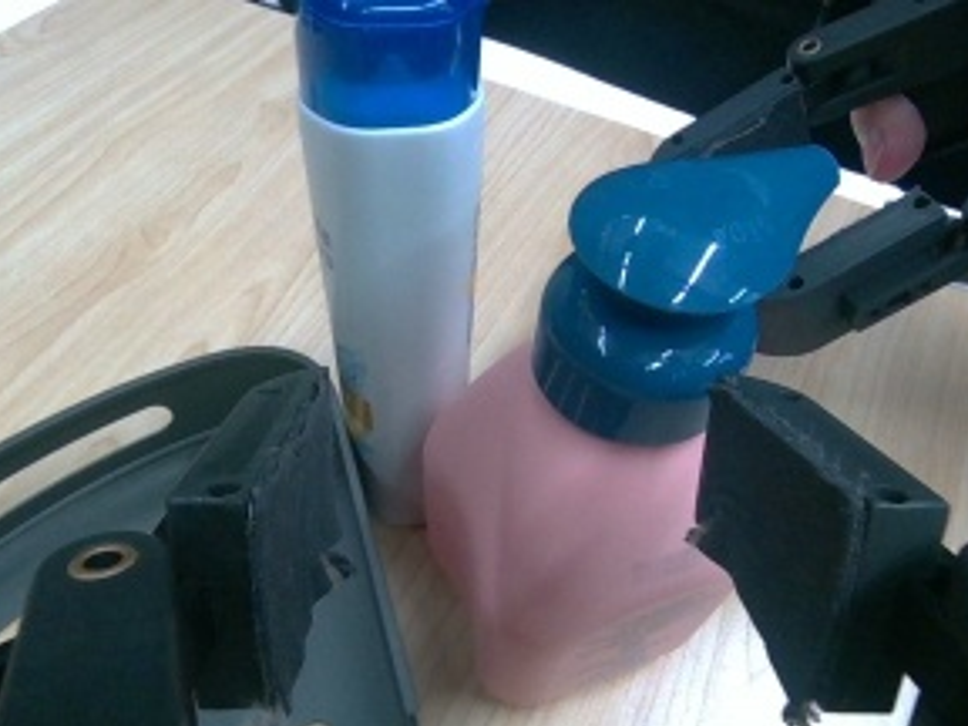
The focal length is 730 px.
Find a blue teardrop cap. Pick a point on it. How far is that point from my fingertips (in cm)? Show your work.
Where the fingertips would meet: at (516, 452), depth ≈ 11.4 cm
Blue teardrop cap: at (687, 226), depth ≈ 11.0 cm
Ahead = object depth - fingertip depth = 11.0 - 11.4 = -0.4 cm
Right of the fingertips ≈ 2.6 cm
Down from the fingertips ≈ -3.4 cm
Straight-line distance = √(ahead² + right² + down²) = √((-0.4)² + 2.6² + (-3.4)²) = 4.3 cm
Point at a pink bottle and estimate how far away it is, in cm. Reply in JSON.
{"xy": [566, 445], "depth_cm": 13.7}
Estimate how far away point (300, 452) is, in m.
0.09
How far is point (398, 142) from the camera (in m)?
0.12
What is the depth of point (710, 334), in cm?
11.6
